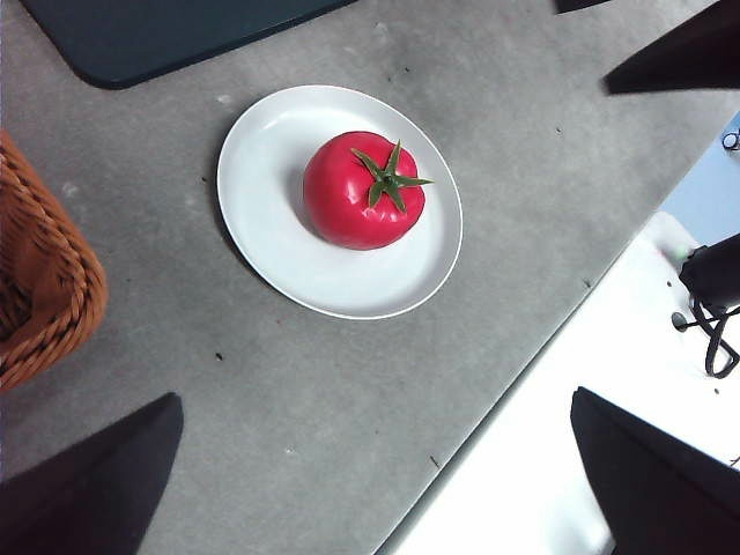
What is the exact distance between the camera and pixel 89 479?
8.9 centimetres

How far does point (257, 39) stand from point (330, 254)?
187 millimetres

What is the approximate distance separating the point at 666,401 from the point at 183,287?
409 mm

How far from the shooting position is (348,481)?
0.332 metres

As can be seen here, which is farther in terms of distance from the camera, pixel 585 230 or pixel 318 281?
pixel 585 230

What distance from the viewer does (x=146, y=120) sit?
35.9cm

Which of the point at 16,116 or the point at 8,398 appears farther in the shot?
the point at 16,116

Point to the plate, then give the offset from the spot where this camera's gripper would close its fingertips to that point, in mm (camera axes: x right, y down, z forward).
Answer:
[272,231], offset (-75, -62, 241)

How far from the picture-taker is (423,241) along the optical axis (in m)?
0.413

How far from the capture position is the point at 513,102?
0.517 meters

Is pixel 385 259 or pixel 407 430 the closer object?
pixel 407 430

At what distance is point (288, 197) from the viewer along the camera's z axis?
0.379 m

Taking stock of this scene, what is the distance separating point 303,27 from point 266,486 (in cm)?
35.9

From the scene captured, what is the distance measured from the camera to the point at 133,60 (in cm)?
36.2

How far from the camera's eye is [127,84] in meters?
0.359

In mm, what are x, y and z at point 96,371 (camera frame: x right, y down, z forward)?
(-158, 53, 297)

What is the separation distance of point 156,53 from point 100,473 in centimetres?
35.7

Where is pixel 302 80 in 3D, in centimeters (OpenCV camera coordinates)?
(-6.1, -15.9, 42.4)
